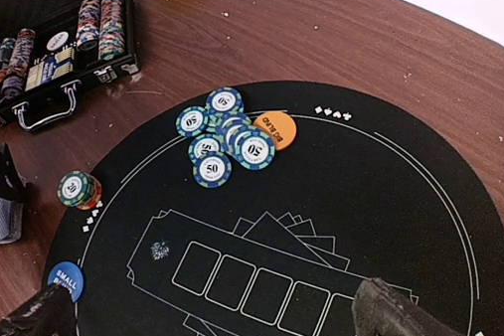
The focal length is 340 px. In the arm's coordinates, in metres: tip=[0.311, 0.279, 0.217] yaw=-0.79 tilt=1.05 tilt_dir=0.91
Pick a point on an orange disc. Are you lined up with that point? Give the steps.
Orange disc: at (278, 125)
Where the gripper would land if lowered straight down: (269, 324)
Offset right in the picture ≈ 0.028 m
Offset up in the picture ≈ 0.197 m
Picture right, in the arm's axes = (cos(yaw), sin(yaw)) = (cos(-0.79), sin(-0.79)) = (0.704, -0.710)
Picture up, in the arm's axes = (-sin(yaw), cos(yaw)) = (0.710, 0.704)
Move = offset right × picture right + offset up × picture up = 0.028 × (0.704, -0.710) + 0.197 × (0.710, 0.704) = (0.160, 0.119) m
New position = tip + move = (0.311, 0.279) + (0.160, 0.119) = (0.471, 0.398) m
Distance to move = √(0.160² + 0.119²) = 0.199 m
Lined up (within 0.02 m)? 0.199 ≥ 0.02, so no
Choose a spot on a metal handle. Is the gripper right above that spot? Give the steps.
Metal handle: at (71, 87)
Where the gripper would land if lowered straight down: (269, 324)
Offset right in the picture ≈ -0.243 m
Offset up in the picture ≈ 0.299 m
Picture right, in the arm's axes = (cos(yaw), sin(yaw)) = (cos(-0.79), sin(-0.79)) = (0.704, -0.710)
Picture up, in the arm's axes = (-sin(yaw), cos(yaw)) = (0.710, 0.704)
Move = offset right × picture right + offset up × picture up = -0.243 × (0.704, -0.710) + 0.299 × (0.710, 0.704) = (0.041, 0.383) m
New position = tip + move = (0.311, 0.279) + (0.041, 0.383) = (0.352, 0.662) m
Distance to move = √(0.041² + 0.383²) = 0.385 m
Lined up (within 0.02 m)? 0.385 ≥ 0.02, so no
